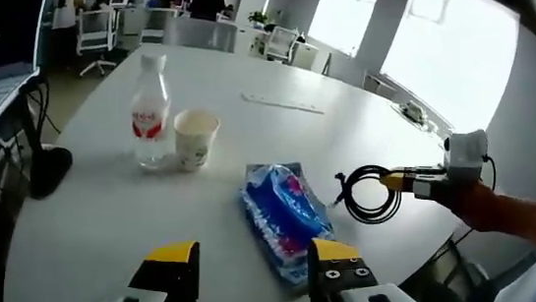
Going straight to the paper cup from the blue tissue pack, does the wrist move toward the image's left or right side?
left
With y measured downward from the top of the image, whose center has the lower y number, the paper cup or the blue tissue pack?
the paper cup
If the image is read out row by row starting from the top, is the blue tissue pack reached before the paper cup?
no
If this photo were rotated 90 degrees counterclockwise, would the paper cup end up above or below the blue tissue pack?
below
